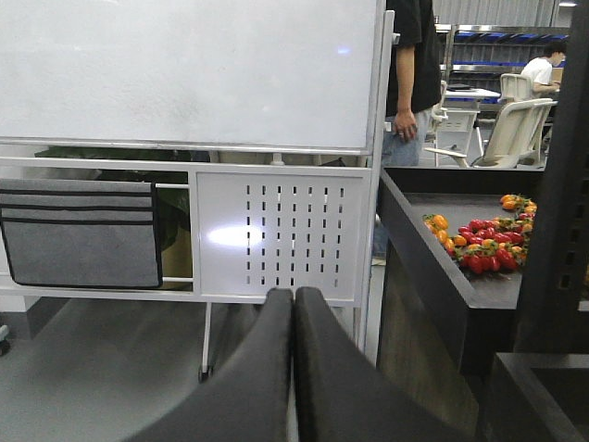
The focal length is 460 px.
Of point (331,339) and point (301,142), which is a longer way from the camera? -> point (301,142)
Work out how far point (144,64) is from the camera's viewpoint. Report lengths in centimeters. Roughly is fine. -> 105
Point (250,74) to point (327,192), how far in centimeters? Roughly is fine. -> 34
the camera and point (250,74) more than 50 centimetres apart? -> yes
